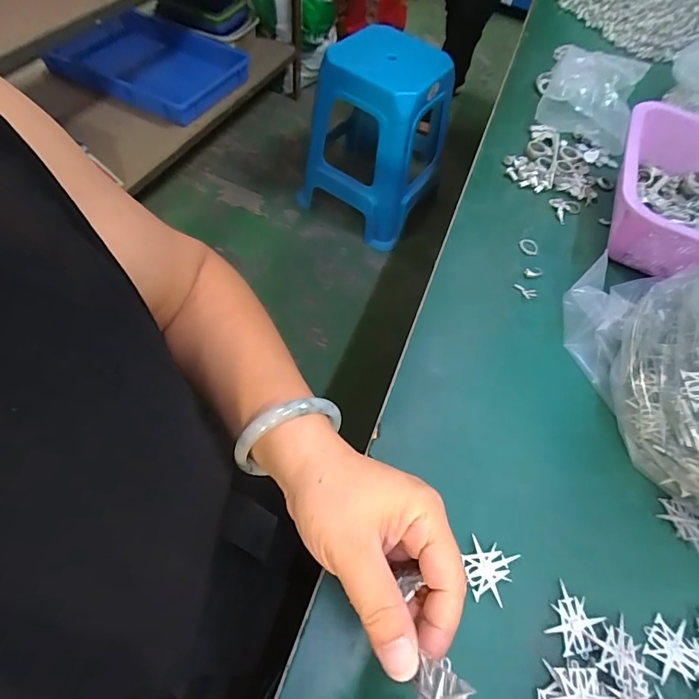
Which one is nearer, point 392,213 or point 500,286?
point 500,286

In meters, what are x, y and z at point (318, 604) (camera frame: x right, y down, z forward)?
(-0.018, 0.156, 0.261)

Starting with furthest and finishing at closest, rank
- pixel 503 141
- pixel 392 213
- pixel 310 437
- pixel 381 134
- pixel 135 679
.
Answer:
pixel 392 213
pixel 381 134
pixel 503 141
pixel 310 437
pixel 135 679

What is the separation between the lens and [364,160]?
5.150 feet

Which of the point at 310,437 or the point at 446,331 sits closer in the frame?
the point at 310,437

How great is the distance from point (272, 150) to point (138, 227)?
146.4 cm

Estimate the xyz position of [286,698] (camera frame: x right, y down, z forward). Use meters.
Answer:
(-0.034, 0.194, 0.238)

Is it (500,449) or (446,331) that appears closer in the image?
(500,449)

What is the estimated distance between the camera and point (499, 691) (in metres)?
0.25

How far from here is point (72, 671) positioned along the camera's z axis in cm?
14.4

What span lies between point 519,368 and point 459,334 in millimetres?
60

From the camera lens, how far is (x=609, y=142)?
1.728ft

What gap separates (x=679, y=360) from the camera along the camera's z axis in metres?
0.28

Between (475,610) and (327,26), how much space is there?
1812 mm

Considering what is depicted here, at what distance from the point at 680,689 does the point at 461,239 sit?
0.38m

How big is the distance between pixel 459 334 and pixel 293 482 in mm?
213

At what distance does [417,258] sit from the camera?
129.8 centimetres

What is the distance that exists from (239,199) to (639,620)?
1483mm

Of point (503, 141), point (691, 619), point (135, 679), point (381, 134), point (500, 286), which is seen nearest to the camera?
point (135, 679)

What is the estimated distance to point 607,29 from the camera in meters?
0.71

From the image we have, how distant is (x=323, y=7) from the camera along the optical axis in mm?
1392

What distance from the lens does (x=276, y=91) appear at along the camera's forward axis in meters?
1.72

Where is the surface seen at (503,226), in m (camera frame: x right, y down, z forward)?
(0.168, -0.134, 0.434)
